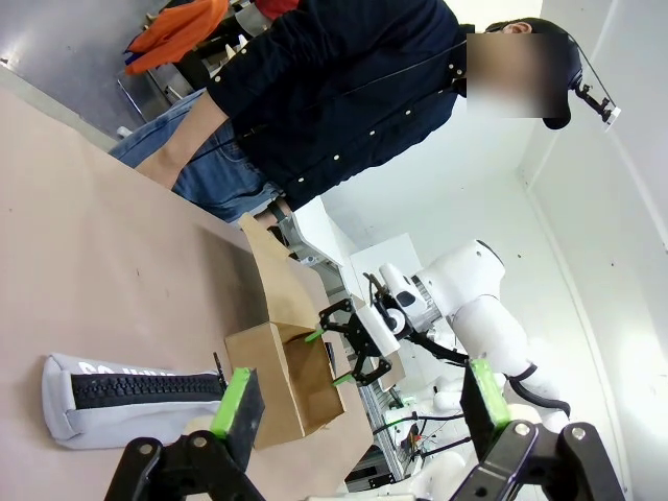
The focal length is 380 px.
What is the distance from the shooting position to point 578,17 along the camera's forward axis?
158.7 centimetres

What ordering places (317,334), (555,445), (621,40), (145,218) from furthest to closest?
(621,40), (317,334), (145,218), (555,445)

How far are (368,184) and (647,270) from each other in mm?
2159

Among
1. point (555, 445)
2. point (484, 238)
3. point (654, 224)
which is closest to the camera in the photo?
point (555, 445)

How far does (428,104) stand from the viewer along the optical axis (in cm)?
71.3

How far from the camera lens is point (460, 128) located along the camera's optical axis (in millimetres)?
2561

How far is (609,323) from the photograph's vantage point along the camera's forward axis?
2525mm

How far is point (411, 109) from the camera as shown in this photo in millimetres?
707

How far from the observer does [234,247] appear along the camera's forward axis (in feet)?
2.436

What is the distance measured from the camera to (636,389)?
2249 mm

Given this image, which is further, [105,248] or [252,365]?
[252,365]

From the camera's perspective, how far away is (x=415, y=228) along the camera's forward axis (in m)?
3.494

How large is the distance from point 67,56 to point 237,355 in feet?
5.312

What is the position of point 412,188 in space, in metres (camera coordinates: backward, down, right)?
(-3.108, -0.570, 0.656)

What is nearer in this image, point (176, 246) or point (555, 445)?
point (555, 445)

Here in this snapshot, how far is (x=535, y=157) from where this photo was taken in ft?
9.522

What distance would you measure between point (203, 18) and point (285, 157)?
1.227 metres

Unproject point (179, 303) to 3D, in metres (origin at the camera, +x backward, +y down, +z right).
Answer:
(-0.495, 0.066, -0.217)

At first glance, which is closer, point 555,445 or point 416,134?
point 555,445

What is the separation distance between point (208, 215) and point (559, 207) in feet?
9.992

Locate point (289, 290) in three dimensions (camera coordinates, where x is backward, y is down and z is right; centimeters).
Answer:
(-68.9, 6.3, -8.3)

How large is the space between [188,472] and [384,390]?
6.851ft

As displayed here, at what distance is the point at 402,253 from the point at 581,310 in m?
1.969
